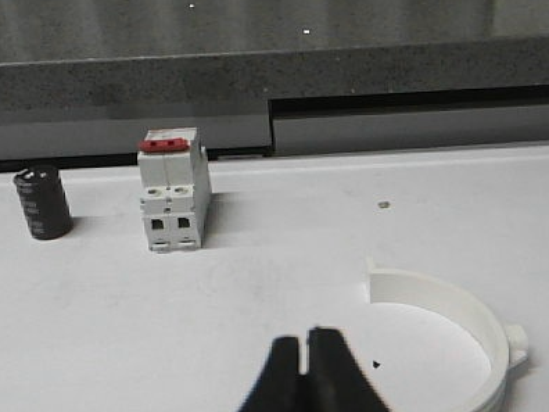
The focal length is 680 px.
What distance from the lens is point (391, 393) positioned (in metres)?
0.344

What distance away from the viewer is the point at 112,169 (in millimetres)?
592

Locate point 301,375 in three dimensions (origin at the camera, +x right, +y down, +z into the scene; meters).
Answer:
(0.004, 0.024, 0.098)

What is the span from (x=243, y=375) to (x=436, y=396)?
3.94 inches

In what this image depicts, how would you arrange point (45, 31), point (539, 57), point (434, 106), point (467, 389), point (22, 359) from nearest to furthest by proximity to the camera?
point (467, 389) < point (22, 359) < point (539, 57) < point (434, 106) < point (45, 31)

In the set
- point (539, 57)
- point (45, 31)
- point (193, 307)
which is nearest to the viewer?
point (193, 307)

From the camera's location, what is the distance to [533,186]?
0.513 metres

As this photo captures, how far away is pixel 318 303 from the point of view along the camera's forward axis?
41.3 cm

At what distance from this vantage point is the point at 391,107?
58.6cm

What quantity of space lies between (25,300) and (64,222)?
0.078 meters

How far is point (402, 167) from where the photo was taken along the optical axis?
559 millimetres

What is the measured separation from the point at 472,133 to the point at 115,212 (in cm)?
30.6

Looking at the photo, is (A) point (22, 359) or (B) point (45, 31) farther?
(B) point (45, 31)

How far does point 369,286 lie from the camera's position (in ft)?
1.330

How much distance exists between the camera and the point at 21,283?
454 millimetres

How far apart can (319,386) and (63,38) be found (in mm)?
571

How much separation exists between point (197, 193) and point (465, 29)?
0.262 meters

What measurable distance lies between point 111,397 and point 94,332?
0.057 metres

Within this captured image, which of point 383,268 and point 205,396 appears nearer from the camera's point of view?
point 205,396

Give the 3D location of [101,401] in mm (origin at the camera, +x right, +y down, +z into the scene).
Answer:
(-88, 100, 356)

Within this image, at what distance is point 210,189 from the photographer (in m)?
0.523

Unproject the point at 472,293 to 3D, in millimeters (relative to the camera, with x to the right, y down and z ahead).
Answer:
(119, 53, 408)
